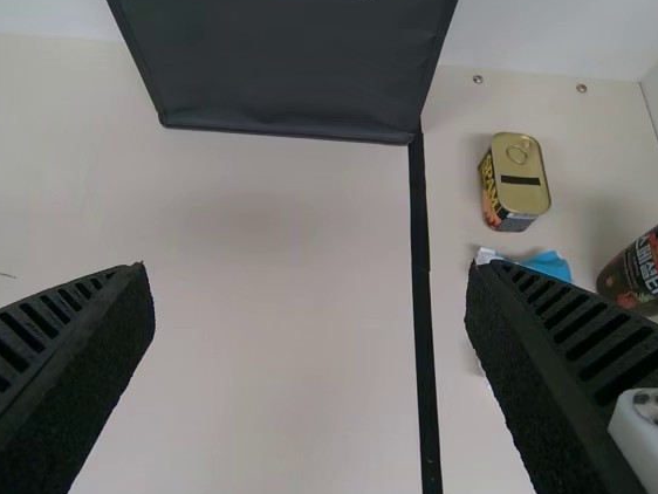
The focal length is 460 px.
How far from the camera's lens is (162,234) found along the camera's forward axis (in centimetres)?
47.5

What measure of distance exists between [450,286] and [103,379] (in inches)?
16.15

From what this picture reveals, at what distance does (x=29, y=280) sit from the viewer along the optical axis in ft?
1.477

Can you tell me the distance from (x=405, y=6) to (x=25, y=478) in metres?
0.409

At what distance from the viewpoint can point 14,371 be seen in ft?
0.249

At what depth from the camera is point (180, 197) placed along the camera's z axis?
49.4cm

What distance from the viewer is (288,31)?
0.411 metres

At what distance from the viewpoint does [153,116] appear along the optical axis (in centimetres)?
53.6

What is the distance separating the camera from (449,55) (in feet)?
1.916

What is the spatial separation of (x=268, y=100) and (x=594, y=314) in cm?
45.1

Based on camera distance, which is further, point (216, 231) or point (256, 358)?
point (216, 231)

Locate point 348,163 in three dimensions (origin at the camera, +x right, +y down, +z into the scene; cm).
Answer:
(2.2, -9.5, 52.2)

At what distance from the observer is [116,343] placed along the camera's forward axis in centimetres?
9.6

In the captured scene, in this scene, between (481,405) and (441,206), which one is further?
(441,206)

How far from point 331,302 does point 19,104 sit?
43.0 cm

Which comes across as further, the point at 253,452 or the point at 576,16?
the point at 576,16

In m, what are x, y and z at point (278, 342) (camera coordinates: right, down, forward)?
(-0.048, 0.090, 0.434)
